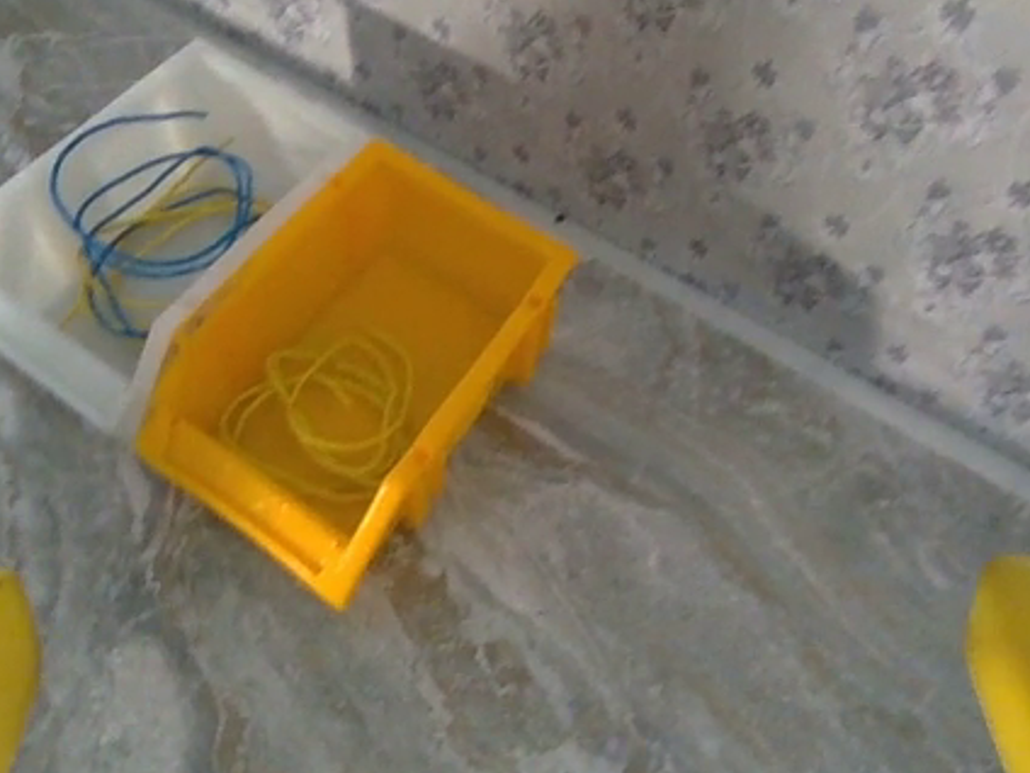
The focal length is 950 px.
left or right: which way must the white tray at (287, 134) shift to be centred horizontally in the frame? Right
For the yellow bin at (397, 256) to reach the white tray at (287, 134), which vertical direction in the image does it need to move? Up
